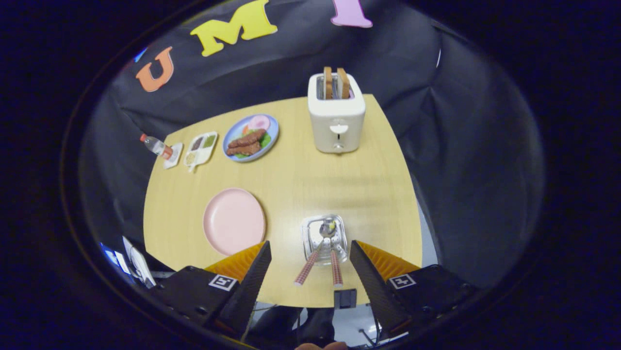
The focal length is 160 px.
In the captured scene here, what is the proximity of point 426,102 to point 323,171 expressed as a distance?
0.778 metres

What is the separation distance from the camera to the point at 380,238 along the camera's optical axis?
31.9cm

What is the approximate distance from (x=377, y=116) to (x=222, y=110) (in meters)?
0.758

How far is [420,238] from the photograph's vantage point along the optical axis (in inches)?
11.69

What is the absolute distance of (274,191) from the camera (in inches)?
16.14

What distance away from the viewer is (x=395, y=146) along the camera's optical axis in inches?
17.02

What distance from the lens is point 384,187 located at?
381 mm

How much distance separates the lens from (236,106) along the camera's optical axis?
2.150 ft

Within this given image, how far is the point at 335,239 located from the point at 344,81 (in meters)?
0.408

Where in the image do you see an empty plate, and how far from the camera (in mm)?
(234,221), 374 mm

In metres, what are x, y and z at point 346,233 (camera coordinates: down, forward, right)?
(0.143, 0.336, 0.073)

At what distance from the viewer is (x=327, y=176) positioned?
41.6 centimetres

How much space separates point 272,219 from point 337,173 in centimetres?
22.0

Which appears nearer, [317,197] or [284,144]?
[317,197]

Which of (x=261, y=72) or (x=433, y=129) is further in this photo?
(x=433, y=129)

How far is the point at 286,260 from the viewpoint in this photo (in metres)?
0.324

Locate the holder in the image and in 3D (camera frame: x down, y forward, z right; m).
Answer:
(324, 239), at (0.153, 0.320, 0.021)

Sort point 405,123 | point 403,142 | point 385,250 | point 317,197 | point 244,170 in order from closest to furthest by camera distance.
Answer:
point 385,250
point 317,197
point 244,170
point 405,123
point 403,142

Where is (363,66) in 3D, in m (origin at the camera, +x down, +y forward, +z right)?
(-0.574, 0.493, 0.216)
